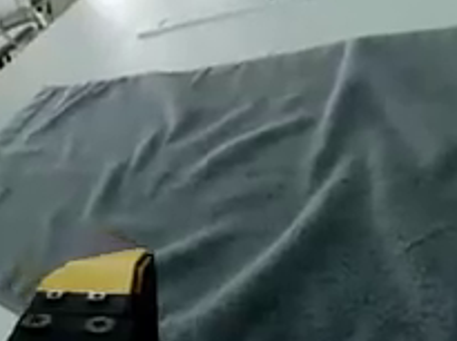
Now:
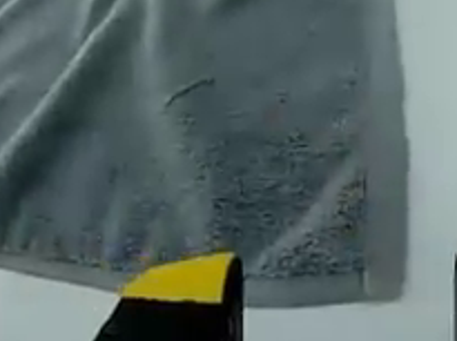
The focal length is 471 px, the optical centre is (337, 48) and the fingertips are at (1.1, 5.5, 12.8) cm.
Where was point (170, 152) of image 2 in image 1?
[411, 286]
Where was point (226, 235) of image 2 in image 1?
out of view
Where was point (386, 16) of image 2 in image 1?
out of view
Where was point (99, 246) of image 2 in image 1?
out of view
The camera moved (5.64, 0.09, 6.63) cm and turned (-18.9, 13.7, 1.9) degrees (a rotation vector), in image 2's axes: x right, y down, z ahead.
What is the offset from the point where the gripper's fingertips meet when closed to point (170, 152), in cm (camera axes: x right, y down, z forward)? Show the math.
Match in image 1: (411, 286)
Lens distortion: too large to triangulate
Depth ≈ 19.3 cm
Right of the camera ≈ -7.3 cm
Down from the camera ≈ 4.5 cm
From the fingertips = (right, down, depth) - fingertips = (-7.3, 4.5, 19.3) - (1.1, 5.5, 12.8) = (-8.4, -1.0, 6.5) cm
Between the fingers? no
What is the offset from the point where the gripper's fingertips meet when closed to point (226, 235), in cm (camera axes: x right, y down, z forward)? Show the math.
Match in image 1: out of view, so can't triangulate
Depth ≈ 16.7 cm
Right of the camera ≈ -4.3 cm
Down from the camera ≈ 7.2 cm
From the fingertips = (right, down, depth) - fingertips = (-4.3, 7.2, 16.7) - (1.1, 5.5, 12.8) = (-5.4, 1.7, 3.9) cm
Between the fingers? no
